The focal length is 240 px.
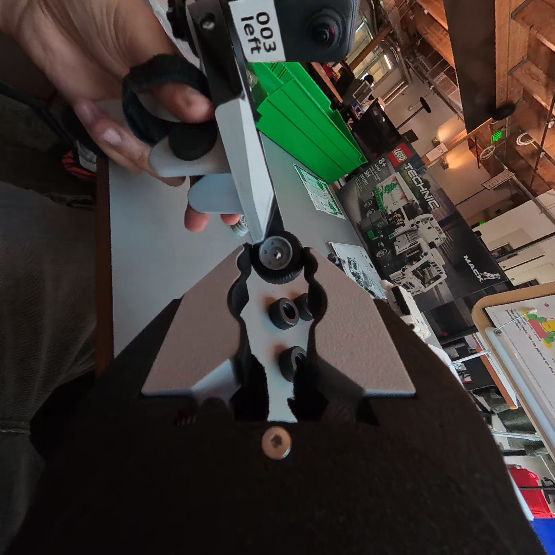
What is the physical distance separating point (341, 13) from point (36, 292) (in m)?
0.333

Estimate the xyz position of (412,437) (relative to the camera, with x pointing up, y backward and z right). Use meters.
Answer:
(-0.035, -0.054, 0.030)

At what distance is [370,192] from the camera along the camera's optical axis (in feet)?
1.878

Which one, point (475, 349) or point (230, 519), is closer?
point (230, 519)

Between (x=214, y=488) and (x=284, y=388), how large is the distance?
0.173 metres

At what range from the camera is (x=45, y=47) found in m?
0.137

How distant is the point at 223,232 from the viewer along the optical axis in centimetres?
24.5

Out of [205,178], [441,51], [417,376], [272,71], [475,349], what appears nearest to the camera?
[417,376]

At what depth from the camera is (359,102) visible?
12.779 feet

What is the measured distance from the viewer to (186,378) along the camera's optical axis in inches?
2.62

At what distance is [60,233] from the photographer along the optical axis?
269 mm

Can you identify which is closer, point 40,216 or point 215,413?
point 215,413

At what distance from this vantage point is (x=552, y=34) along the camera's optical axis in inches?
129.11

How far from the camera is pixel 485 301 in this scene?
48.8 cm

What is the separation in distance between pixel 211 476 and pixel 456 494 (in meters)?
0.044

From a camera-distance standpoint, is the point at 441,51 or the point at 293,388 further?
the point at 441,51

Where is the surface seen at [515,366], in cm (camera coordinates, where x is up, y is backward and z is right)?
(-15.1, -41.8, 41.1)

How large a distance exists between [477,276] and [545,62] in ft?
20.364

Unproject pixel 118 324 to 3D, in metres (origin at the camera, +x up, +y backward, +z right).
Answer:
(-0.026, -0.142, -0.091)

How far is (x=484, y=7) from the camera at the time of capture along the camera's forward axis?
135.55 inches

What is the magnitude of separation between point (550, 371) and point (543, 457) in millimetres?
5171

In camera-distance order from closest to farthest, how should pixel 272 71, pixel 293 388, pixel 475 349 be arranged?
pixel 293 388 → pixel 272 71 → pixel 475 349

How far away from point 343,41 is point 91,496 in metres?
0.243
